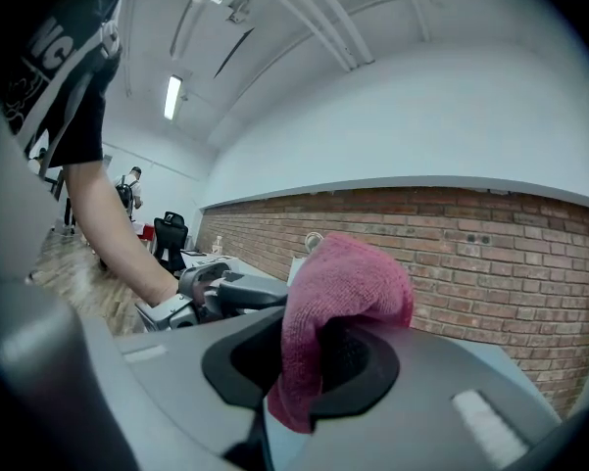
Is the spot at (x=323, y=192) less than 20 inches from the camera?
no
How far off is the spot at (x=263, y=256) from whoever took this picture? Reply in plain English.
That's 50.9 inches.
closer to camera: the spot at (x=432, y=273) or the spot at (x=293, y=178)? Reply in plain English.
The spot at (x=432, y=273) is in front.
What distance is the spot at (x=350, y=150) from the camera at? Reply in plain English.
Around 29.6 inches.
